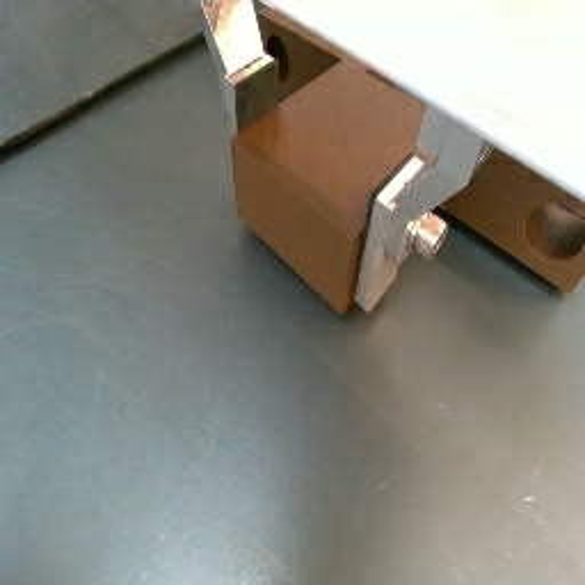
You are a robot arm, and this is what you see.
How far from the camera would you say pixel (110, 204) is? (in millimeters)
174
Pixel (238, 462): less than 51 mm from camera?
No.
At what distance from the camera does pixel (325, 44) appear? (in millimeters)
192
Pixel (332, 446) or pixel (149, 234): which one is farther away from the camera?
pixel (149, 234)
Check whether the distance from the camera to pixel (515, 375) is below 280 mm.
Yes.
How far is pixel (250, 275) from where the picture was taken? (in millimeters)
152
